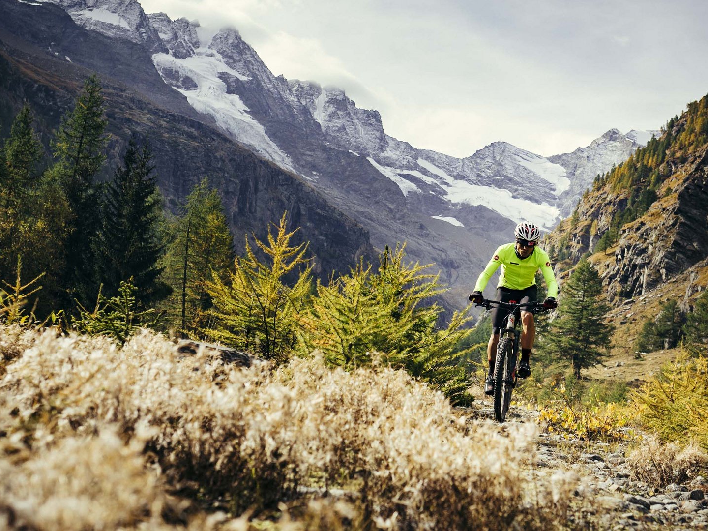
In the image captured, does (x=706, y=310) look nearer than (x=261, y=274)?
No

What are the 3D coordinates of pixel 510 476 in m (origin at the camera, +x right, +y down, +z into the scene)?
(1.07, 1.44, 3.12)

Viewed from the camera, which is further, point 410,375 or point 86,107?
point 86,107

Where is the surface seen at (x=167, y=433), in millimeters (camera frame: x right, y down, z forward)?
(-1260, 1146, 3279)

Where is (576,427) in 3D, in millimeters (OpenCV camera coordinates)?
(4772, 3466, 9660)

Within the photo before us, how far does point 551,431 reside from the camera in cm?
963

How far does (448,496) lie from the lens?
3.10 metres

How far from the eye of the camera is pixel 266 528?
113 inches

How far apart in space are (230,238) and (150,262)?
5815mm

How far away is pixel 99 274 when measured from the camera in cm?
3132

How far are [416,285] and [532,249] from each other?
257 centimetres

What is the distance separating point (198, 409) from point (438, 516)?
1.77 metres

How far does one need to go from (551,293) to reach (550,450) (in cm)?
269

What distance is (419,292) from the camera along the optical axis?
996 centimetres

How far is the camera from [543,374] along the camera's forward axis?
47.4 m

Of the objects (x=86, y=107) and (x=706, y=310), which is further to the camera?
(x=706, y=310)

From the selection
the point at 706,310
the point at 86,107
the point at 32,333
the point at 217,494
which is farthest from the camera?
the point at 706,310

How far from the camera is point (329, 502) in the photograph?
311cm

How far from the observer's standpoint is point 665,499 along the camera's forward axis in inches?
196

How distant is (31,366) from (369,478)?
7.93 ft

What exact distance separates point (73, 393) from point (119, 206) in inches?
1377

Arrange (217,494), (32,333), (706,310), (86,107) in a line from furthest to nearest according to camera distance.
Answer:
(706,310), (86,107), (32,333), (217,494)

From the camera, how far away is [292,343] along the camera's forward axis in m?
10.4
